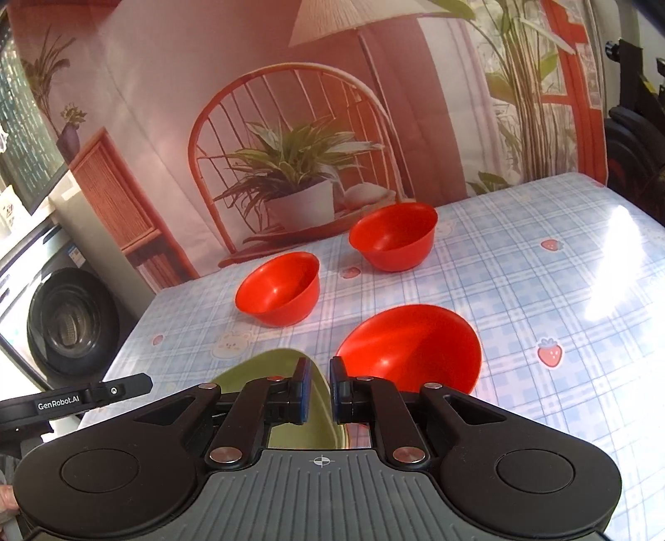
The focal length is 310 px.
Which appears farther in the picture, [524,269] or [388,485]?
[524,269]

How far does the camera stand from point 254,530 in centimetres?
3.7

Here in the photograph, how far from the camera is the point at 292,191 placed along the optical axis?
59.8 centimetres

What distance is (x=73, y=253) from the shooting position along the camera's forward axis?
44.83 inches

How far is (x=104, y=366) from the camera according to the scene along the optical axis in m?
1.15

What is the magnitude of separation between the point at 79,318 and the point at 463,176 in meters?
1.61

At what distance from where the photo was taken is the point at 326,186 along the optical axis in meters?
0.59

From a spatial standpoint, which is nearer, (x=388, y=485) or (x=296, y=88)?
(x=388, y=485)

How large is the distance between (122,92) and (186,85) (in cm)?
16.4

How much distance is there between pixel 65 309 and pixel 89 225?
413 mm

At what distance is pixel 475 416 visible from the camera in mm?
71

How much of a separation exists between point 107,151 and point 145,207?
0.569 ft

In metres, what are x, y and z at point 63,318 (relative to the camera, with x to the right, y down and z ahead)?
(-1.200, 0.135, 1.101)

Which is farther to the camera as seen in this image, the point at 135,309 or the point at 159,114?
the point at 135,309

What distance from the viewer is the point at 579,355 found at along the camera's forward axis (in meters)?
0.20

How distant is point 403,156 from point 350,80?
179 mm

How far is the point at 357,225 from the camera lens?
41.8 centimetres

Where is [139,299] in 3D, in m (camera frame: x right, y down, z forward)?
(-0.896, 0.045, 1.381)

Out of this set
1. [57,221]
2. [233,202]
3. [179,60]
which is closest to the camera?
[179,60]

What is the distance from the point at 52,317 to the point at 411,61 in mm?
1596

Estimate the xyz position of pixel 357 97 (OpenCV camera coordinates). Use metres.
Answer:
(0.069, -0.339, 0.469)

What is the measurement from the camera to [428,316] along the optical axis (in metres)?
0.26

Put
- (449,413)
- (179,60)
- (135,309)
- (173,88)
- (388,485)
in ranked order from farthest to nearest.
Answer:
1. (135,309)
2. (173,88)
3. (179,60)
4. (449,413)
5. (388,485)
